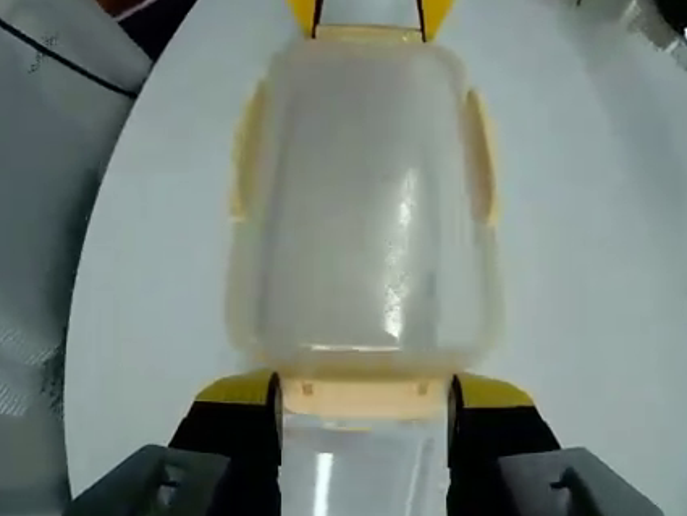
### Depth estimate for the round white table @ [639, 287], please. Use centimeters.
22.6 cm

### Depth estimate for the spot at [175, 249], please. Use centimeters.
21.6 cm

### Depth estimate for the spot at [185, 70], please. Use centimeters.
25.6 cm

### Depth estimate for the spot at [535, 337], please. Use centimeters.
21.3 cm

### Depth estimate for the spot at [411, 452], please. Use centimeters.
19.1 cm

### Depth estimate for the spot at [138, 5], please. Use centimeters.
42.4 cm

